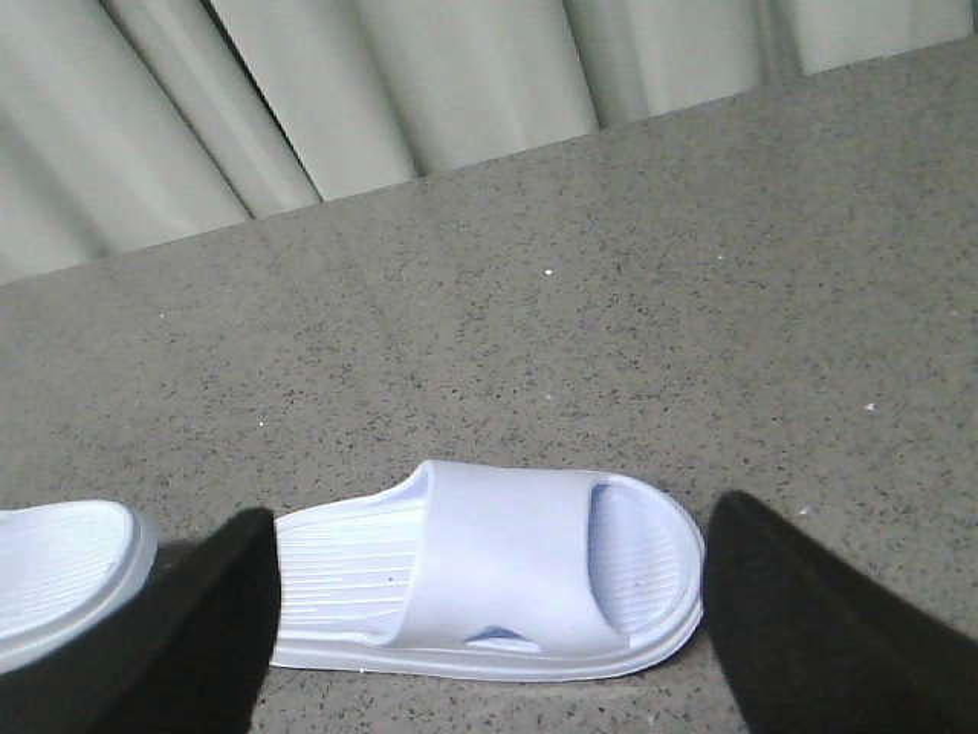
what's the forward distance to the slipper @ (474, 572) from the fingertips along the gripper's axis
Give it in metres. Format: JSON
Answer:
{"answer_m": 0.169}
